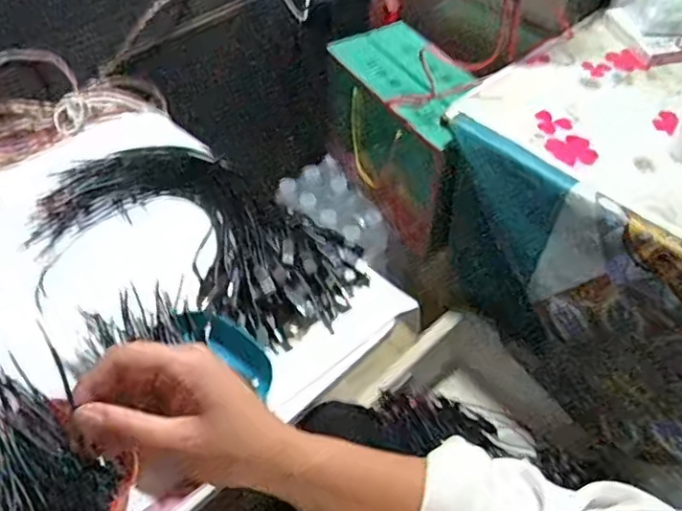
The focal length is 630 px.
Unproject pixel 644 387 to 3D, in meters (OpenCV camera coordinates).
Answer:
(0.405, 0.176, 0.858)

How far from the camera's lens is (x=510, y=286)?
3.133ft

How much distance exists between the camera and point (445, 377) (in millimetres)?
1125

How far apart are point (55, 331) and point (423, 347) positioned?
667 mm

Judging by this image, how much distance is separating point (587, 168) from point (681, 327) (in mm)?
221

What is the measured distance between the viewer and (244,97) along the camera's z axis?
3.530ft

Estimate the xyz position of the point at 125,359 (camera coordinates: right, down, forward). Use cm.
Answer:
(-12.1, 5.8, 35.2)

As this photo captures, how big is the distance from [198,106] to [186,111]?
0.97 inches

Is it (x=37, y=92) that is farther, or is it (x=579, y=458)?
(x=579, y=458)

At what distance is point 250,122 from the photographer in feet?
3.58

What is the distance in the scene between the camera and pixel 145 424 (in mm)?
337

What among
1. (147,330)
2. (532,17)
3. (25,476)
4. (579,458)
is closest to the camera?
(25,476)

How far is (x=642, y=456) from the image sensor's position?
91.6cm

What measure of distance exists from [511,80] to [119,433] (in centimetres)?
77.8

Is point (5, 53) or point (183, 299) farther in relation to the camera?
point (5, 53)

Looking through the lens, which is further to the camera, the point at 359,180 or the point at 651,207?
the point at 359,180

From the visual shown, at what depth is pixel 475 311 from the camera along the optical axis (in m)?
1.06

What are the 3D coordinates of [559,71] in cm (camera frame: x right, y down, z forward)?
(32.0, -27.0, 93.6)

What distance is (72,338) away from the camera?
0.62m

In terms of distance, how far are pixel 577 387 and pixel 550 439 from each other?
0.473 ft

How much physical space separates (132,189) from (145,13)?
0.29m

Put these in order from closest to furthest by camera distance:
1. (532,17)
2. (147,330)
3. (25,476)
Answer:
(25,476) → (147,330) → (532,17)

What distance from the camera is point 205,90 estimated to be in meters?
1.01
